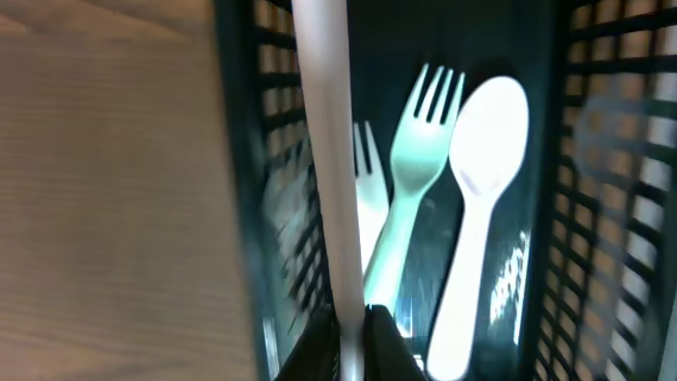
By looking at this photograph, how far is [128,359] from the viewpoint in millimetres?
234

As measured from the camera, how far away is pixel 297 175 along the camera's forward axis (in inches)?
7.55

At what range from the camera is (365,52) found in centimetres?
16.8

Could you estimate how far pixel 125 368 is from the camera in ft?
0.775

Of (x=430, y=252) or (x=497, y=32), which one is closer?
(x=497, y=32)

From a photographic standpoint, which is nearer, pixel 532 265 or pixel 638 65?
pixel 638 65

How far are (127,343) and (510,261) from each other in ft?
0.728

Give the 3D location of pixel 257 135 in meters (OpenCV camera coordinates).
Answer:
(-0.039, -0.027, 0.188)

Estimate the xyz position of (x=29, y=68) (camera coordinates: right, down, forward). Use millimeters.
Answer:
(-150, -59, 188)

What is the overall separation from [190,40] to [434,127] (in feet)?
0.388

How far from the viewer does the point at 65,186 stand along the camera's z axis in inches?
8.05

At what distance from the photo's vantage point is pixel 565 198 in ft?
0.583

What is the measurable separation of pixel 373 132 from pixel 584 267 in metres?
0.121

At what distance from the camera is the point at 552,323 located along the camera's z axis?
19.6 cm

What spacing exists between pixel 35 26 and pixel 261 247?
0.490 ft

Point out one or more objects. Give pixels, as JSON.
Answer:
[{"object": "white utensil", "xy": [324, 153]}]

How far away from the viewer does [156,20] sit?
0.177m
